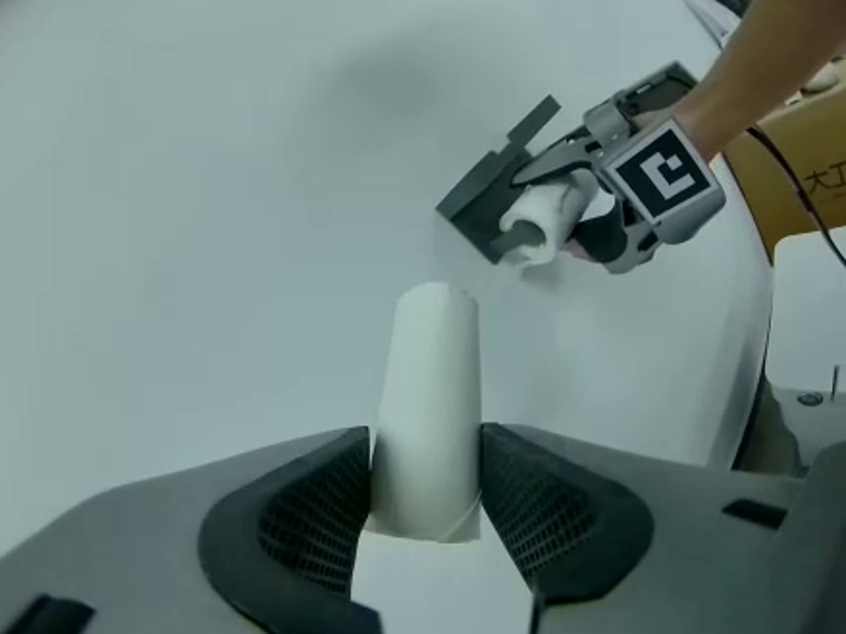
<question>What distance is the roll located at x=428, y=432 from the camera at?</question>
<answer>93 millimeters</answer>
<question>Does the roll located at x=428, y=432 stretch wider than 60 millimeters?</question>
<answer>No</answer>
